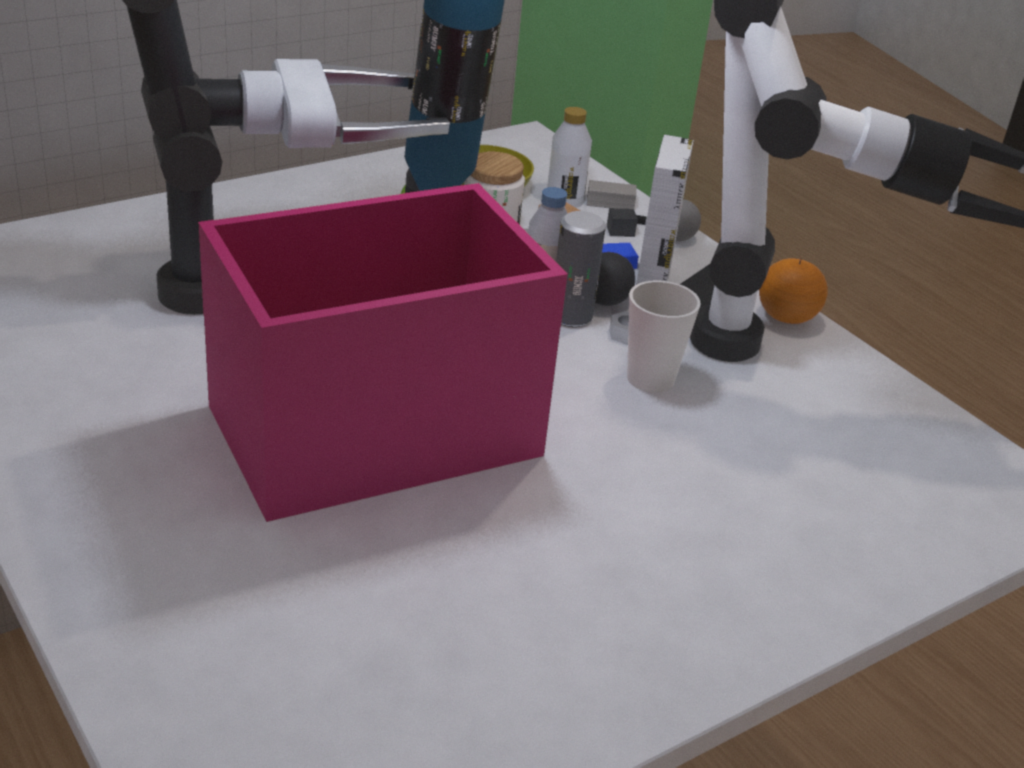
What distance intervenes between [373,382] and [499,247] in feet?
0.735

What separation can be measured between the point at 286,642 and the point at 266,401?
21.3cm

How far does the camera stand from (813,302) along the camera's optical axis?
160.2 cm

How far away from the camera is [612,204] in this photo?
185.9 cm

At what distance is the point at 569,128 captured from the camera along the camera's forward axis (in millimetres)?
1796

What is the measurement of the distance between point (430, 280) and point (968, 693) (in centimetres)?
132.4

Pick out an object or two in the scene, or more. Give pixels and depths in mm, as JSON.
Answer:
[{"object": "can", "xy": [580, 264], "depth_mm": 1540}, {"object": "bottle", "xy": [452, 88], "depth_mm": 1478}]

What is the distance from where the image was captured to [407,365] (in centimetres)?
122.8

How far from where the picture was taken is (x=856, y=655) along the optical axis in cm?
118.1

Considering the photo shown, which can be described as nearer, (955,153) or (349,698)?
(349,698)

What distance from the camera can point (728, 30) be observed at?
1.356 meters

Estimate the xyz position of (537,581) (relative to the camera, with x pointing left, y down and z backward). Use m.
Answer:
(-0.024, 0.183, -1.222)

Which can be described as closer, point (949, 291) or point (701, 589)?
point (701, 589)

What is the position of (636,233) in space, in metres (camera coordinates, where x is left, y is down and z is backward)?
(-0.171, -0.207, -1.808)

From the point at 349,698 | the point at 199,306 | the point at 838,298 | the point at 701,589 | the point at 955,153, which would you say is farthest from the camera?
the point at 838,298

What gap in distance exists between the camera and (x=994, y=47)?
429.1cm

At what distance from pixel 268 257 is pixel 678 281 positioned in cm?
60.3

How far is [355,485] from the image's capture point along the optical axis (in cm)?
128.2
